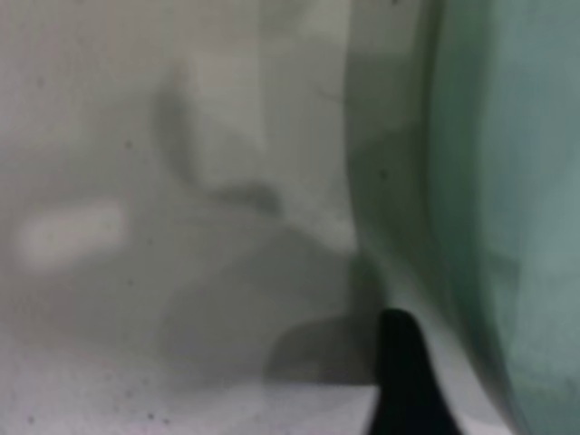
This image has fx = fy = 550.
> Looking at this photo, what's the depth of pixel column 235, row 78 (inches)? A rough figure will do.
Estimated at 4 in.
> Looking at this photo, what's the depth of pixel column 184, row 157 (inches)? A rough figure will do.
Estimated at 4 in.
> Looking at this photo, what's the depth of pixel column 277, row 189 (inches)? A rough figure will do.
Estimated at 4 in.
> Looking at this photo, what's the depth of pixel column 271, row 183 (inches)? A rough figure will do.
Estimated at 4 in.
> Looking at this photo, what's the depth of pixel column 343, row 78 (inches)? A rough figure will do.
Estimated at 4 in.
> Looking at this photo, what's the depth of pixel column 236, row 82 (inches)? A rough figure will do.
Estimated at 4 in.
